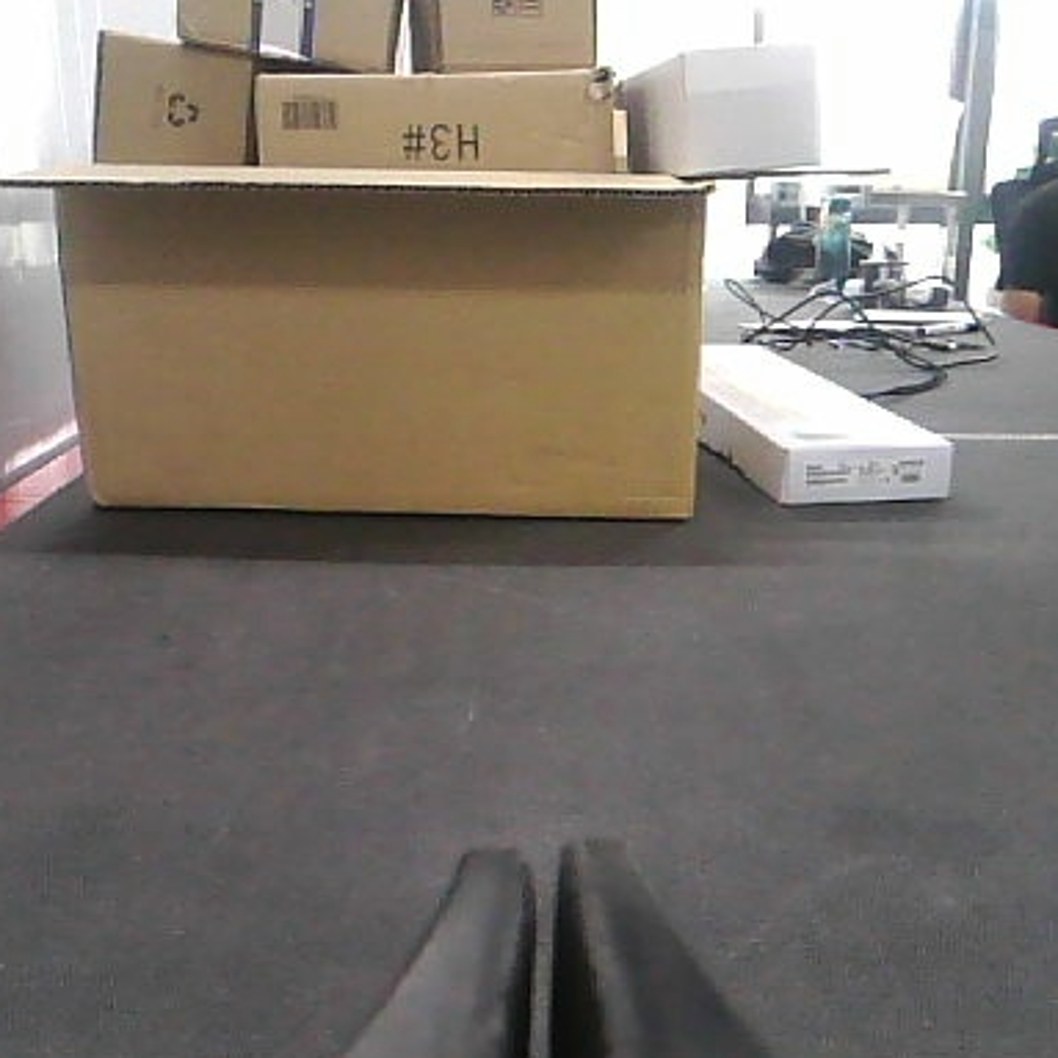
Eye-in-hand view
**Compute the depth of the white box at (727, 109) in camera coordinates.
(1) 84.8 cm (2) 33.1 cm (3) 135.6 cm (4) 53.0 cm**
1

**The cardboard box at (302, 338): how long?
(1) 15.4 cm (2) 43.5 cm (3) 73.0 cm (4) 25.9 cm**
2

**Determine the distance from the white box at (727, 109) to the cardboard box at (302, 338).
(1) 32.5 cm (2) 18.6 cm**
1

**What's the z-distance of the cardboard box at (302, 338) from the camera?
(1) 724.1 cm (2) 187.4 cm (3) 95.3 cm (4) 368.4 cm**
3

